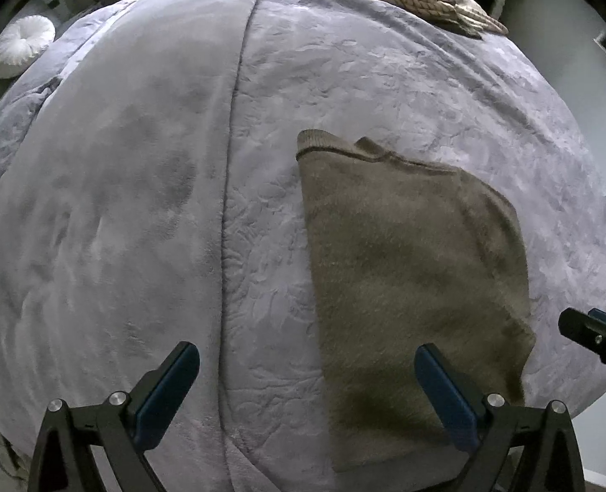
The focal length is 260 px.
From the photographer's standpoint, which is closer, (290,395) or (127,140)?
(290,395)

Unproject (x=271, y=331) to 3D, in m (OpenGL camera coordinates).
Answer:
(-0.024, -0.065, -0.190)

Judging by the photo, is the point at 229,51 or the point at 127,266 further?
the point at 229,51

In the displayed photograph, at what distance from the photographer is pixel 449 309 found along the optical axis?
0.170 meters

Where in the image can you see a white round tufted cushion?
(20, 46)

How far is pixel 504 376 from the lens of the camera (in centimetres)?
15.1

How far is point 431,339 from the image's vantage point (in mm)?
162

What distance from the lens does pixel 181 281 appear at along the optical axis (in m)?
0.189

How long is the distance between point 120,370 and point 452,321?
0.893 ft

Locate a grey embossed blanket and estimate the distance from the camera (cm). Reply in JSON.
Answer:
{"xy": [386, 108], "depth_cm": 27.7}

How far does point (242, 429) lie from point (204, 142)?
0.266 m

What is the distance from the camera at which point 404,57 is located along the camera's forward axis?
11.69 inches

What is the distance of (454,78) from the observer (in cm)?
29.1

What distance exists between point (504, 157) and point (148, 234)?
43.1 centimetres

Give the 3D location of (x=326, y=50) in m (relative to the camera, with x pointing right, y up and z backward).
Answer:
(0.034, 0.288, -0.298)

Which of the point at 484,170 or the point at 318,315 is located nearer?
the point at 318,315

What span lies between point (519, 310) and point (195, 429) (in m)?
0.301

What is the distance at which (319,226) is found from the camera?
0.190 m

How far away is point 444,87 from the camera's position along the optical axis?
0.942ft
